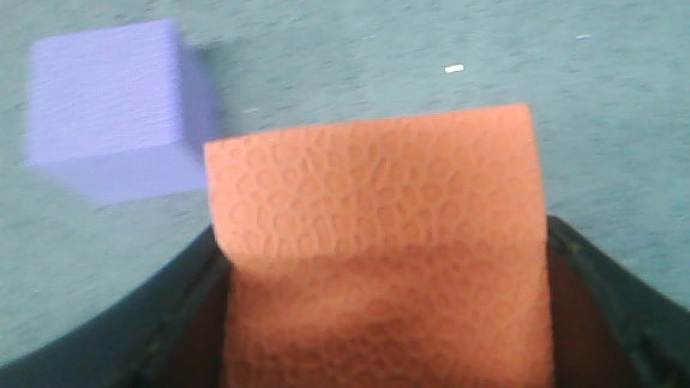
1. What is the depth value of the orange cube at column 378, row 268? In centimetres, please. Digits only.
9.9
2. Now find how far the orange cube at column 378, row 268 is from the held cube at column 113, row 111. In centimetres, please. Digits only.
18.4
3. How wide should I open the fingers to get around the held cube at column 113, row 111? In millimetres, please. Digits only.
87
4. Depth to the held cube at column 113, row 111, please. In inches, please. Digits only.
9.6
